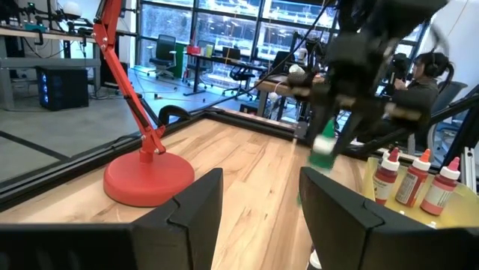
(1) How much more forward travel do the fingers need to be level with the green bottle at 322,160? I need it in inches. Digits only.
Solution: 7.7
(2) Does the green bottle at 322,160 lie on the left-hand or right-hand side of the gripper?
Solution: right
